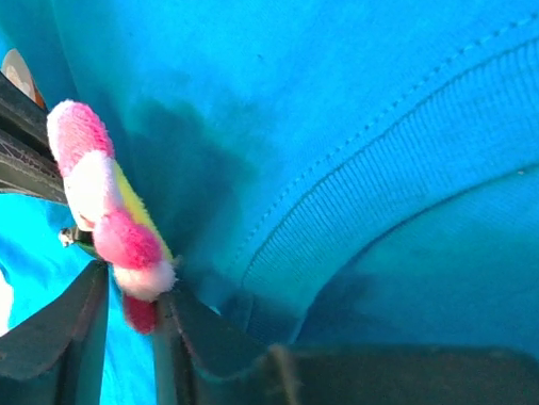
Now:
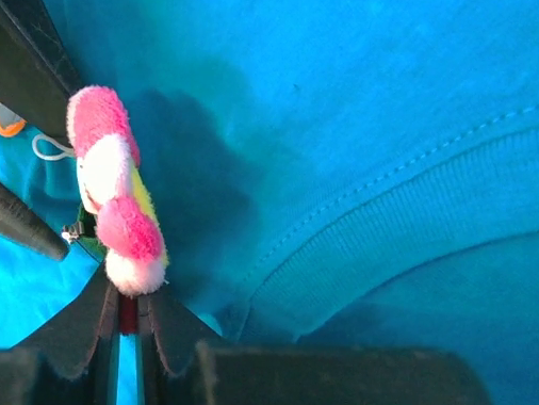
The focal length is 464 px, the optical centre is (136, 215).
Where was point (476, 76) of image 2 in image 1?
[428, 12]
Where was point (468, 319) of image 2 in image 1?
[458, 281]
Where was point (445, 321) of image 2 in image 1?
[435, 286]
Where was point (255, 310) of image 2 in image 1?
[252, 296]
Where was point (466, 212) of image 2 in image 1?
[439, 162]
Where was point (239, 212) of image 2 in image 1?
[226, 195]
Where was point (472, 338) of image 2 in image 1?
[466, 303]
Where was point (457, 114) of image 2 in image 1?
[415, 56]
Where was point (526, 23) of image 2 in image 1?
out of view
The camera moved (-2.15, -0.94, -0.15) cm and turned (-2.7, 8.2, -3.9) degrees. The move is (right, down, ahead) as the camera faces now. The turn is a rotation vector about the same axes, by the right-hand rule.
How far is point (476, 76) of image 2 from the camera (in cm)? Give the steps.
Same point in image 1: (428, 12)
Lens distortion: too large to triangulate
Depth: about 8.2 cm
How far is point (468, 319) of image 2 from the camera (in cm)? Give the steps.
Same point in image 1: (458, 281)
Lens distortion: small
Without the rotation = (458, 281) rotated by (2.7, -8.2, 3.9) degrees = (362, 272)
Disparity in x = 362 - 468 = -106 px
Pixels from centre = 362 - 136 = 226 px
Depth = (focal length * move right - pixels from centre * move ahead) / disparity = (464 * (-2.15) - 226 * (-0.15)) / (-106) = (-997.6 - (-33.9)) / (-106) = -963.7 / (-106) = 9.1 cm
